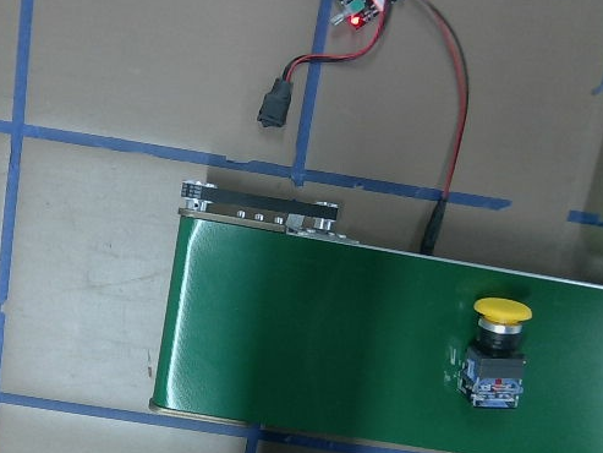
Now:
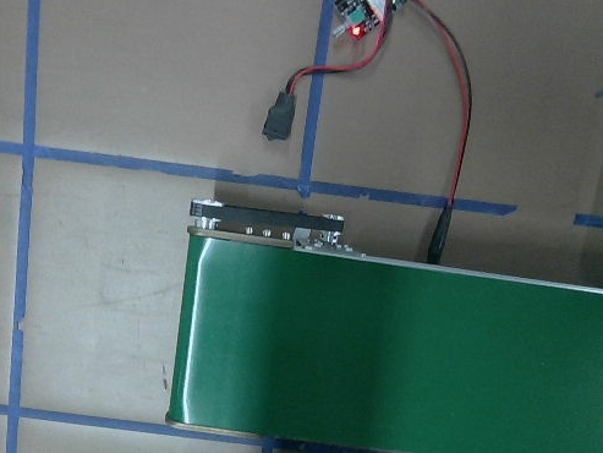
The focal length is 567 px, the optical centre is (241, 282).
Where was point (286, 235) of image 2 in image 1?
[279, 220]
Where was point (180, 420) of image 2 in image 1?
[164, 405]
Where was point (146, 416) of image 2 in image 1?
[129, 404]
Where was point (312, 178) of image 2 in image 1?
[306, 166]
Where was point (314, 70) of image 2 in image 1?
[312, 58]
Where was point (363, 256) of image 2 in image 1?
[356, 243]
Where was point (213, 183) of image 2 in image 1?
[205, 168]
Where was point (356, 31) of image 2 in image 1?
[355, 20]
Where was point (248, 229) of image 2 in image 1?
[240, 213]
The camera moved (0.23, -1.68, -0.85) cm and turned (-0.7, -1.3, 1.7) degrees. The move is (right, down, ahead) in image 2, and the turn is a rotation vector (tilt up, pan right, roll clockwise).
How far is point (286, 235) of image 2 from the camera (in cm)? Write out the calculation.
In image 1: (279, 220)
Lens distortion: small
Corrected for the turn = (279, 220) rotated by (0.7, 1.3, -1.7) degrees = (290, 212)
Parallax in y = 212 − 235 = -23 px
Pixels from centre = 212 − 282 = -70 px
Depth = (focal length × move down − pixels from centre × move ahead) / parallax = (567 × (-1.68) − (-70) × (-0.85)) / (-23) = (-952.56 − 59.5) / (-23) = -1012.06 / (-23) = 44.0 cm
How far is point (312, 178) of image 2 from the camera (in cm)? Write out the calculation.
In image 1: (306, 166)
Lens distortion: small
Corrected for the turn = (306, 166) rotated by (0.7, 1.3, -1.7) degrees = (316, 156)
Parallax in y = 156 − 178 = -22 px
Pixels from centre = 156 − 282 = -126 px
Depth = (focal length × move down − pixels from centre × move ahead) / parallax = (567 × (-1.68) − (-126) × (-0.85)) / (-22) = (-952.56 − 107.1) / (-22) = -1059.66 / (-22) = 48.2 cm
